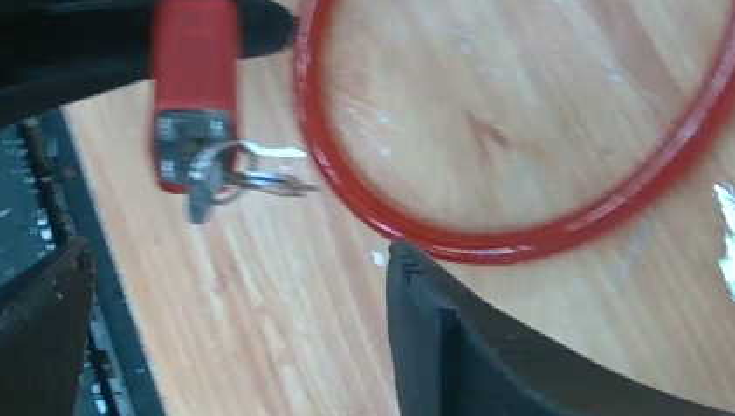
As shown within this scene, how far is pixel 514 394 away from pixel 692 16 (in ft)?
0.815

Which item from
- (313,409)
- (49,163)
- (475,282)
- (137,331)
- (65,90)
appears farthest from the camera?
(49,163)

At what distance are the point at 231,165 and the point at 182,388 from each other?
251 millimetres

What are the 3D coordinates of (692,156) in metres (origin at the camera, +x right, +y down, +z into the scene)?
(0.115, -0.019, 0.283)

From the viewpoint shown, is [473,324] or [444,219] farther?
[444,219]

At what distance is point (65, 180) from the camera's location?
41.1 centimetres

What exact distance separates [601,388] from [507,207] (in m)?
0.239

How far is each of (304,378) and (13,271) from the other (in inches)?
7.56

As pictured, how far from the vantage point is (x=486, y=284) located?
0.317 m

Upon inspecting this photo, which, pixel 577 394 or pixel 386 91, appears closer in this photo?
pixel 577 394

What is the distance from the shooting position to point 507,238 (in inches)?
12.12

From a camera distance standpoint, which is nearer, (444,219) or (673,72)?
(673,72)

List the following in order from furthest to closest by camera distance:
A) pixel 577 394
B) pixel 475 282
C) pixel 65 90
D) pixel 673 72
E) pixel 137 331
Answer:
pixel 137 331 > pixel 475 282 > pixel 673 72 > pixel 65 90 > pixel 577 394

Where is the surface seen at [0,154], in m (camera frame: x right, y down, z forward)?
(-0.218, -0.031, 0.422)

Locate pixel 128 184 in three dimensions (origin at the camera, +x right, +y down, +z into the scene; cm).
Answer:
(-12.7, -1.2, 38.6)

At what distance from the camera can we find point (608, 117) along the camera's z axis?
299 millimetres

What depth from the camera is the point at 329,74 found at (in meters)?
0.343

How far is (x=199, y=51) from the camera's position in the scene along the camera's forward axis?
152 millimetres

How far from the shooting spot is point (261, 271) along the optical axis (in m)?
0.356

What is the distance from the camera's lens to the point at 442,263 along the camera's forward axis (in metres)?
0.324

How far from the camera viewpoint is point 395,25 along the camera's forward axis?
0.331 meters

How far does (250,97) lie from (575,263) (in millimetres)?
164

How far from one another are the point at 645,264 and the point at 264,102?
17.8cm
